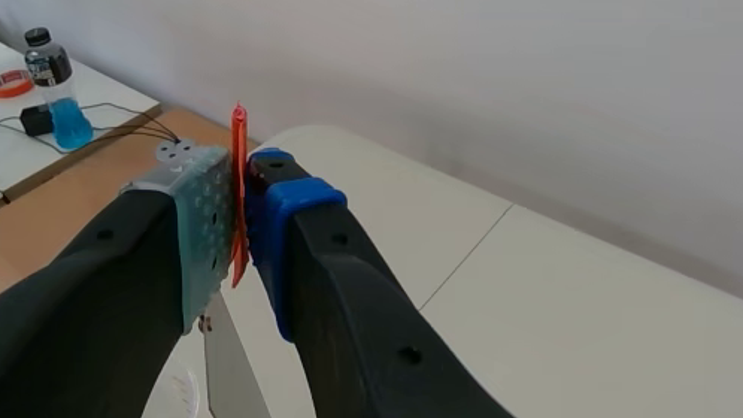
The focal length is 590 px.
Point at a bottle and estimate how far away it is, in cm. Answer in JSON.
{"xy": [46, 61], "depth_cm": 97.7}
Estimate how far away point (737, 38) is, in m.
0.490
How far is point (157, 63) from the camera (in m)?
1.152
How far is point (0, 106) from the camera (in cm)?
121.6
